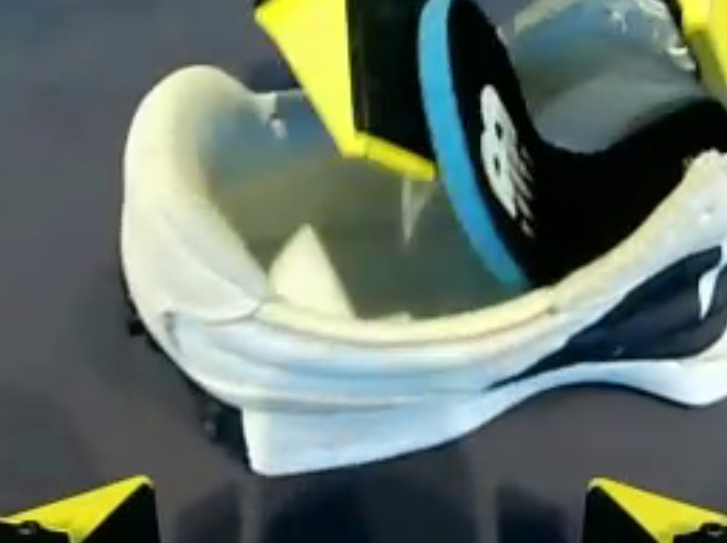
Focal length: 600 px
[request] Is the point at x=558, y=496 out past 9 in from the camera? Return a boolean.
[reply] false
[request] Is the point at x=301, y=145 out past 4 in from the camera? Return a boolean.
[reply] true
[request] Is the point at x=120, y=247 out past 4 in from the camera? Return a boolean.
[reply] true
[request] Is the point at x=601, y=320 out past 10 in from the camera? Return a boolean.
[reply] false
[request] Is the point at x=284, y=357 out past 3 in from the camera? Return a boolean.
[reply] true
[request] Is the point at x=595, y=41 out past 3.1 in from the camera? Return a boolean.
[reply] true
